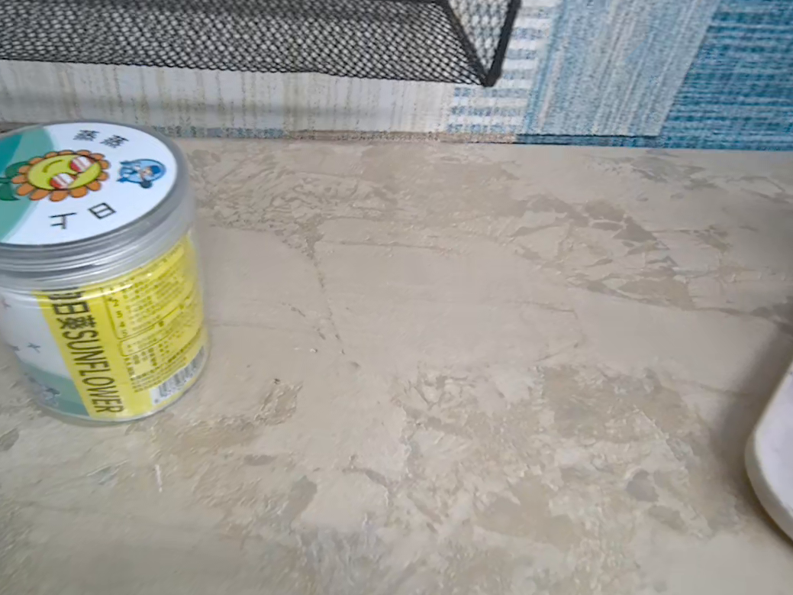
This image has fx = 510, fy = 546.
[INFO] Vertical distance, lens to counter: 0.183 m
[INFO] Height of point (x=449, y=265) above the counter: 0.000 m
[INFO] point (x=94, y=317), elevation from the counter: 0.057 m
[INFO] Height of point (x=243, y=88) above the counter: 0.022 m
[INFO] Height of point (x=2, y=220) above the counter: 0.086 m
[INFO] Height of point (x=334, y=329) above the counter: 0.000 m
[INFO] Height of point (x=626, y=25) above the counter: 0.071 m
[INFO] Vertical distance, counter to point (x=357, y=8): 0.082 m
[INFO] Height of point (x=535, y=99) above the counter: 0.017 m
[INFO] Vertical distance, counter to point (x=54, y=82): 0.023 m
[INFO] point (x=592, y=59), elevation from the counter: 0.047 m
